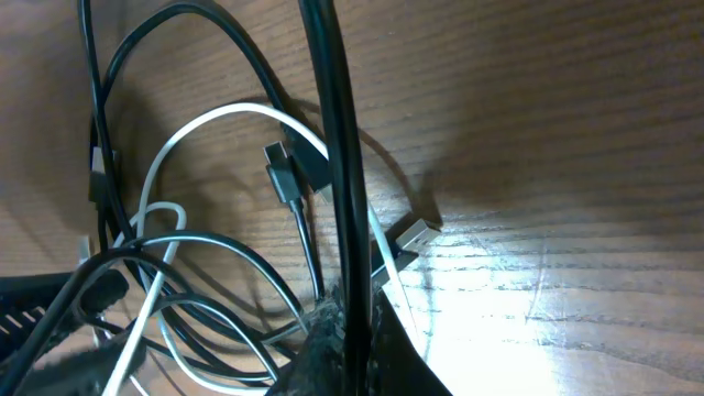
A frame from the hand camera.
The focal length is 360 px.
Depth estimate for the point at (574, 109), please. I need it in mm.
108

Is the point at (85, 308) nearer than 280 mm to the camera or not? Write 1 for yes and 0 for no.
1

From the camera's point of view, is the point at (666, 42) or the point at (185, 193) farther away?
point at (185, 193)

